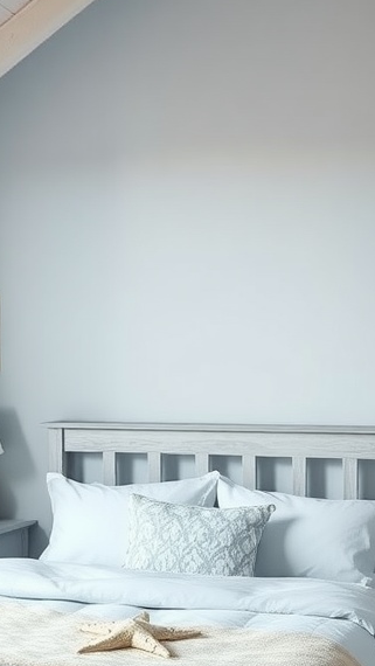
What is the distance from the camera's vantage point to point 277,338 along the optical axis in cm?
449

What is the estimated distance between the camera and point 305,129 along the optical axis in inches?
176

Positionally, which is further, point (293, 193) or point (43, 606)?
point (293, 193)

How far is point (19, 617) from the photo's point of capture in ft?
11.0

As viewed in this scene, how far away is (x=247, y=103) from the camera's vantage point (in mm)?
4559

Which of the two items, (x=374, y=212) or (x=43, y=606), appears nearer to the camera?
(x=43, y=606)

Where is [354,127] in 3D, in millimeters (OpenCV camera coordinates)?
(644, -789, 4401)

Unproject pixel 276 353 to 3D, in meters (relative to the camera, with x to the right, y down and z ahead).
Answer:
(0.35, 0.08, 4.49)

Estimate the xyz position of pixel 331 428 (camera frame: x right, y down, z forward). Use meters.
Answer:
(0.54, 0.36, 4.28)

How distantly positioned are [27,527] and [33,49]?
77.3 inches

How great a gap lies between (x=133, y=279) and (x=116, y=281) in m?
0.08

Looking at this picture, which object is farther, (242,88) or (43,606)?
(242,88)

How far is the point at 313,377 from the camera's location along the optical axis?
14.6 ft

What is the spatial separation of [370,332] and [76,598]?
1563 millimetres

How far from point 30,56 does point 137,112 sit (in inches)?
21.5

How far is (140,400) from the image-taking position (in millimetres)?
4701

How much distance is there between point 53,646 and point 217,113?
7.82 feet

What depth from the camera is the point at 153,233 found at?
4691 mm

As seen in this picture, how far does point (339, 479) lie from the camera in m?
4.34

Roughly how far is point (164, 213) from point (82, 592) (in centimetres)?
173

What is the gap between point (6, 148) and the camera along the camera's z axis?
4918 mm
